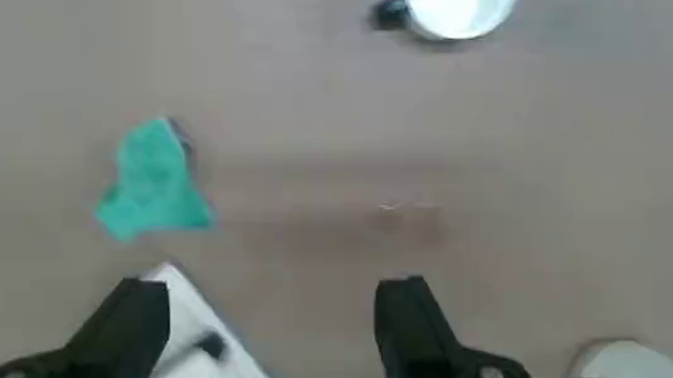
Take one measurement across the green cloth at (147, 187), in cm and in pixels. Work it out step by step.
Real size ≈ 10.8 cm
Edge pixels: (95, 210), (188, 170)
Size in the image = √((188 − 95)² + (210 − 170)²) = 101 px
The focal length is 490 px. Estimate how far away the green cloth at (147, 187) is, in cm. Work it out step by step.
Distance = focal length × real size ÷ size in the image = 490 × 10.8 ÷ 101 = 52.4 cm
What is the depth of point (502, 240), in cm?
56.1
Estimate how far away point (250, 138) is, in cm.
55.4
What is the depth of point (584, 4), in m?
0.525
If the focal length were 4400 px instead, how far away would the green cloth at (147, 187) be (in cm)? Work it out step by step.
Distance = focal length × real size ÷ size in the image = 4400 × 10.8 ÷ 101 = 470.5 cm
